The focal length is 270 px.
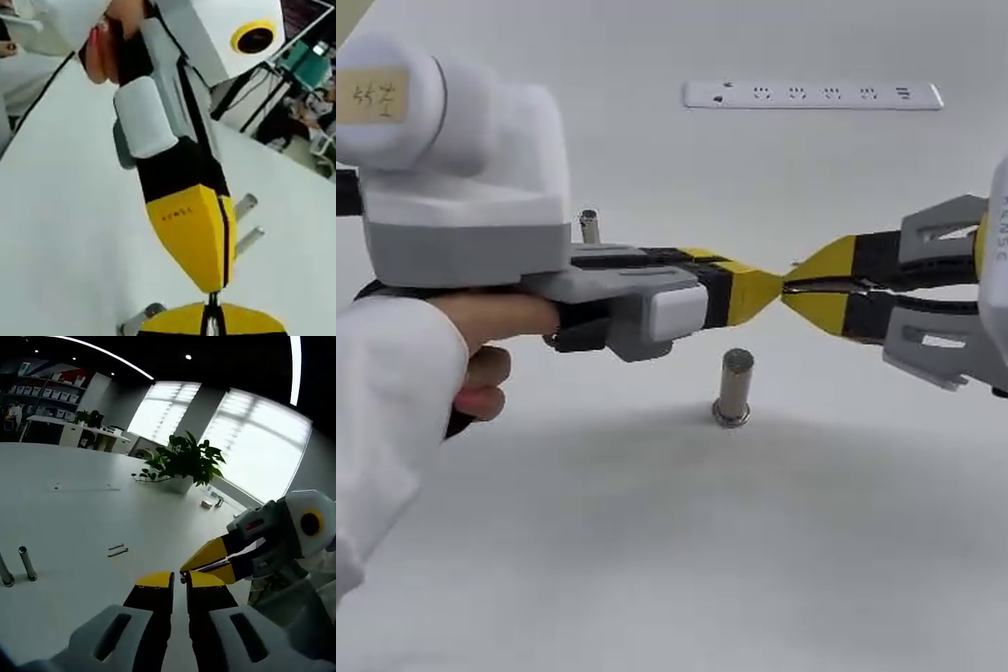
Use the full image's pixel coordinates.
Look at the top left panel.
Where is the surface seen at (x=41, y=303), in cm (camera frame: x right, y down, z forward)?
(-11.0, 11.1, 18.7)

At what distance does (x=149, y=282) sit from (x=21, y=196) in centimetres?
16.0

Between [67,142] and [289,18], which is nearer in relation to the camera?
[67,142]

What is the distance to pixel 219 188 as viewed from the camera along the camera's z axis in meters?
0.14

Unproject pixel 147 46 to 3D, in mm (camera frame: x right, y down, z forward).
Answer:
(-11, -58, 117)

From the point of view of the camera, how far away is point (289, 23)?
1.971 ft

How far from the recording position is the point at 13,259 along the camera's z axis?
20.2 cm

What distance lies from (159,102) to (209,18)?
5.7 cm

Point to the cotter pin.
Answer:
[214, 320]

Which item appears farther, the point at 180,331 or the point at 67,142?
the point at 67,142

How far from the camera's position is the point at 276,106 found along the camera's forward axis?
2.26m

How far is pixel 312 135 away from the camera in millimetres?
2260

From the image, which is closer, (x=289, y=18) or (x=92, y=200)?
(x=92, y=200)

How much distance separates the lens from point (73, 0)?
0.14 metres

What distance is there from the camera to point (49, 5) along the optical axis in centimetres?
14.3

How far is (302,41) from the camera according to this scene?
1583 mm

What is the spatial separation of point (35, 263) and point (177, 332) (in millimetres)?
184

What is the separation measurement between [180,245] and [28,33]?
1.23 meters
